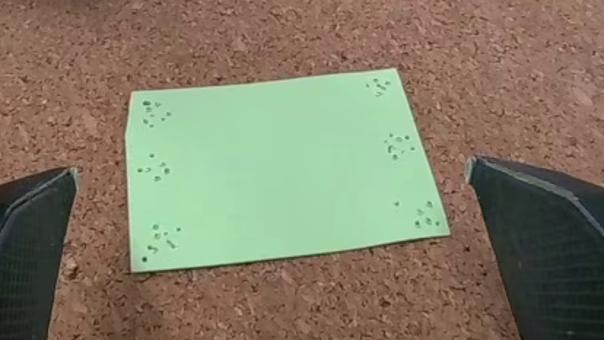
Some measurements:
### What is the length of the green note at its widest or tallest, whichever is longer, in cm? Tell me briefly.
7.4 centimetres.

